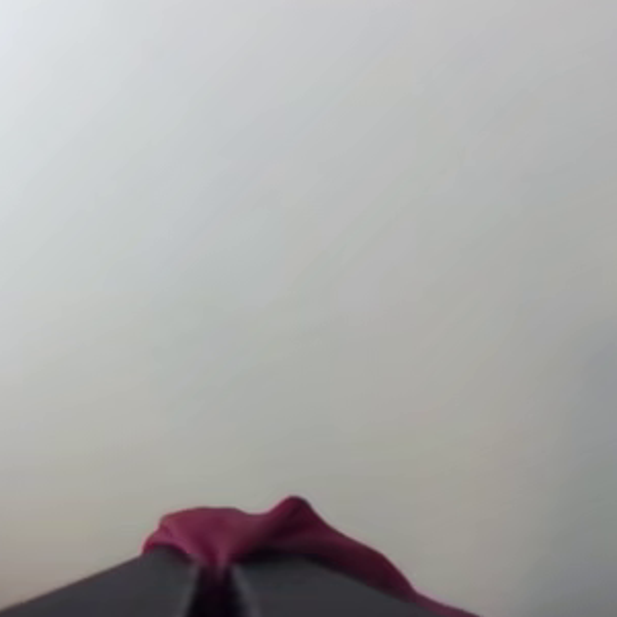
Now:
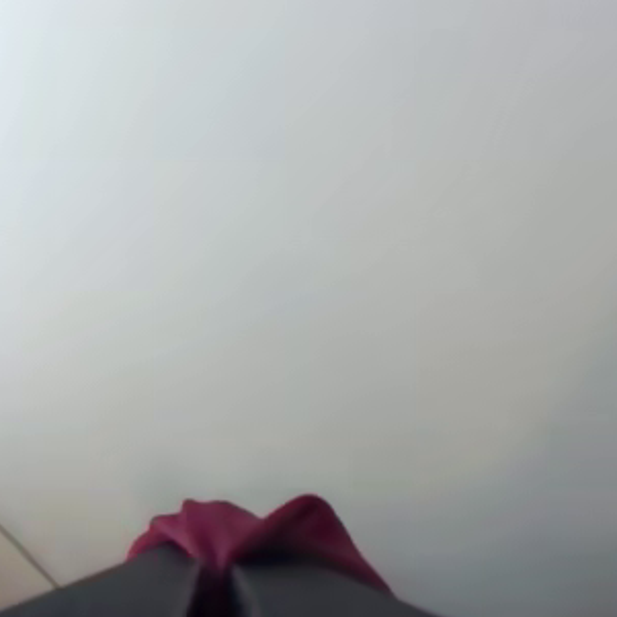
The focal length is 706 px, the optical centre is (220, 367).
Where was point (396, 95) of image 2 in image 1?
[377, 117]
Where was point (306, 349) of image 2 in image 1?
[248, 380]
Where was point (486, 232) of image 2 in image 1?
[455, 272]
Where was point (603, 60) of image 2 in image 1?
[601, 102]
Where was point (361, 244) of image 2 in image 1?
[320, 274]
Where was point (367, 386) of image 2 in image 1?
[309, 425]
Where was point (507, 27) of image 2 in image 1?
[504, 57]
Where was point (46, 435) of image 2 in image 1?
out of view
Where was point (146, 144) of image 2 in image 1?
[102, 145]
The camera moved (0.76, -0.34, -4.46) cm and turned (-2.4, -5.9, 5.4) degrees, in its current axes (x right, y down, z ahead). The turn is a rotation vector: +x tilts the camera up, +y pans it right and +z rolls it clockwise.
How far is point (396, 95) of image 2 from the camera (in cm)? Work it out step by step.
Same point in image 1: (377, 117)
Lens distortion: too large to triangulate
Depth by eye: about 50.7 cm
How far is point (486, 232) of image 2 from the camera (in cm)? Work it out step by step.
Same point in image 1: (455, 272)
Lens distortion: too large to triangulate
Depth by eye: about 54.0 cm
